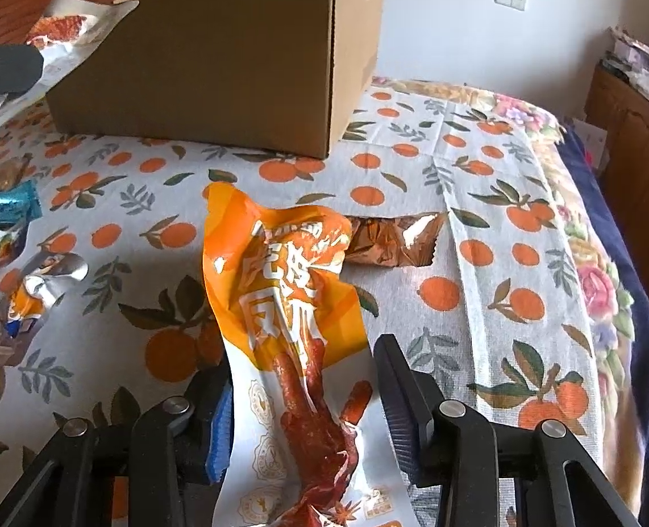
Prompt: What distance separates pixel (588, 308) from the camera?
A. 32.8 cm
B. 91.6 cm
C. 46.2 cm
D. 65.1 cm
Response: C.

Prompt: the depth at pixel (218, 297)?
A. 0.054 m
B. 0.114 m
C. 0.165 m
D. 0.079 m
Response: B.

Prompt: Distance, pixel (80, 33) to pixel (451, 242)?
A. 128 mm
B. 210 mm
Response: B.

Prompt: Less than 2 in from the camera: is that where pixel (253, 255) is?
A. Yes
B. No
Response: B.

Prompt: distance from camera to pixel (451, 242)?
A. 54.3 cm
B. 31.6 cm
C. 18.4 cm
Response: C.

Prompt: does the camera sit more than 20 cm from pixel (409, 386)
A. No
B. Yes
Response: A.

